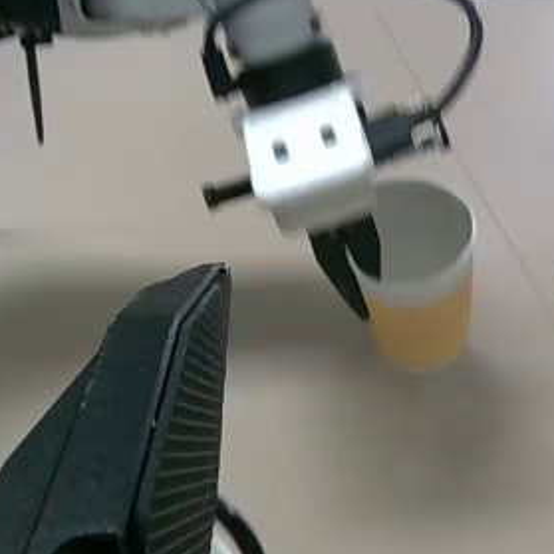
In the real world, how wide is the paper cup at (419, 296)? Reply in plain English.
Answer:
Best guess: 0.058 meters.
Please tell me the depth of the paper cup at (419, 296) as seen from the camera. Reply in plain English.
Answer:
Roughly 0.383 meters.
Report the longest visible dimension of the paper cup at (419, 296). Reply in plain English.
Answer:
My estimate is 0.103 meters.
